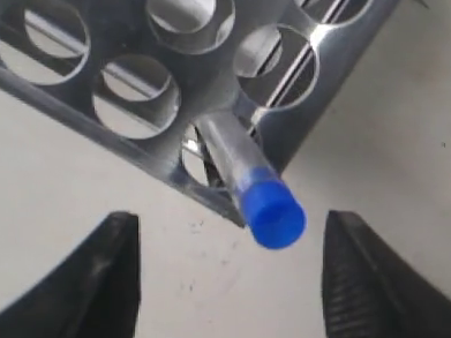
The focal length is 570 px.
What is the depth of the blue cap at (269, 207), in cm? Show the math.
Real size ≈ 1.3 cm
Opposite edges: (257, 183), (290, 245)
Apparent size = √((290 - 257)² + (245 - 183)²) = 70 px
Depth = focal length × real size / apparent size = 570 × 1.3 / 70 = 10.6 cm
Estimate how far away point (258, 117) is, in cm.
15.1
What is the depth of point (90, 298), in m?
0.082
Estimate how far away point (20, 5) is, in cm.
13.9
